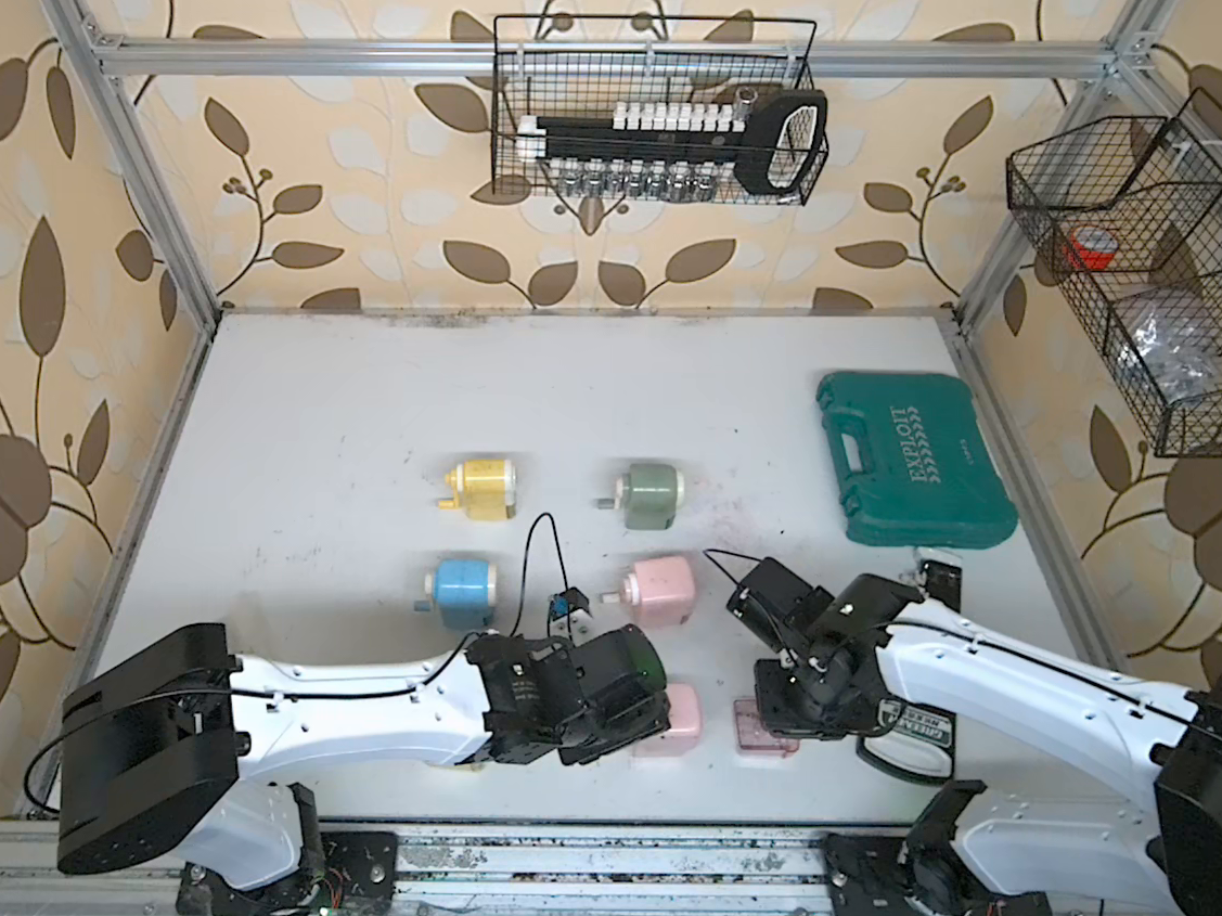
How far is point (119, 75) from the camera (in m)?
0.958
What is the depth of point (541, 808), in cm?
80.0
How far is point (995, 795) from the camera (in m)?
0.643
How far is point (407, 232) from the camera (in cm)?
114.6
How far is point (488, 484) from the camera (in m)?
0.951
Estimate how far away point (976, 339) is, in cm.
126.6
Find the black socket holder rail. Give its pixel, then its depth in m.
(774, 136), 0.844 m
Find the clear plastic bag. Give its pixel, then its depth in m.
(1154, 348), 0.714 m
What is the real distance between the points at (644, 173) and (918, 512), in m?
0.520
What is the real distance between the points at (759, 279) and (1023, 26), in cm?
44.7
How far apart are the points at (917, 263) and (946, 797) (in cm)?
77.7
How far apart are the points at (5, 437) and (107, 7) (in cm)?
49.5
